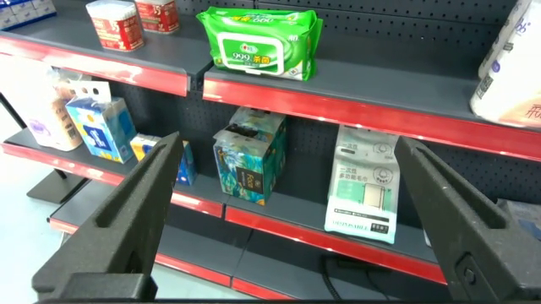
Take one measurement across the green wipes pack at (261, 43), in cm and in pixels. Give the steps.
Real span ~ 18.6 cm
Endpoints: (209, 42), (317, 45)
Span in the image = sqrt((317 - 209)**2 + (45 - 42)**2) = 108 px
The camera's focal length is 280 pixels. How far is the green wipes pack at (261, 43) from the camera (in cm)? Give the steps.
Distance = focal length * real span / span in the image = 280 * 18.6 / 108 = 48.2 cm
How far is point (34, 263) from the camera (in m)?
1.111
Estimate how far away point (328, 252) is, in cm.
104.0
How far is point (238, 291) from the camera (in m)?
1.026
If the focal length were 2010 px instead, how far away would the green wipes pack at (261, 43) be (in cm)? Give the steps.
Distance = focal length * real span / span in the image = 2010 * 18.6 / 108 = 346.2 cm
